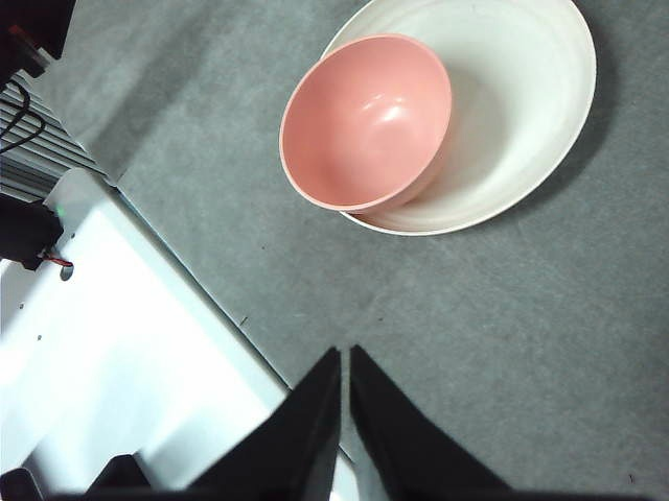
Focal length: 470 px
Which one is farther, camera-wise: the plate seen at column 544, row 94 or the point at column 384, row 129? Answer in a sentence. The point at column 384, row 129 is deeper.
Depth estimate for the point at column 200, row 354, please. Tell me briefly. Maybe 37.9 cm.
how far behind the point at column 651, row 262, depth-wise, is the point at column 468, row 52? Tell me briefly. Just about 8.2 cm.
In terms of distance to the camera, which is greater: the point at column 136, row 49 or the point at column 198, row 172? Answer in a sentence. That's the point at column 136, row 49.
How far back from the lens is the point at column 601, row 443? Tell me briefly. Maybe 25.2 cm.
